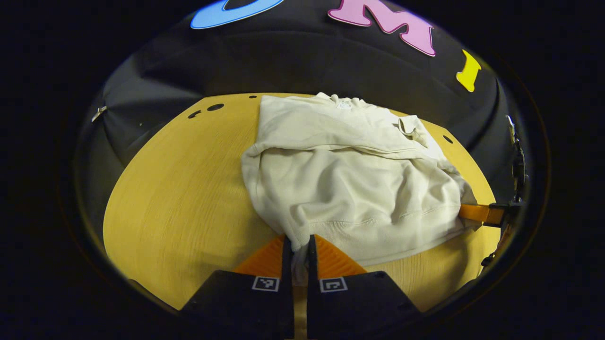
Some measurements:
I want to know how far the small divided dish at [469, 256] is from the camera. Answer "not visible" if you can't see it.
not visible
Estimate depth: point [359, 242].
12.8 cm.
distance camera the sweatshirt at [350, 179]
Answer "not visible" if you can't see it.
17.7 cm.
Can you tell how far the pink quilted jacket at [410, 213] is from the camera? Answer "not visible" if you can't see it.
not visible
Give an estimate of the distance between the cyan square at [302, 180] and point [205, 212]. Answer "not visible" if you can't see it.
not visible
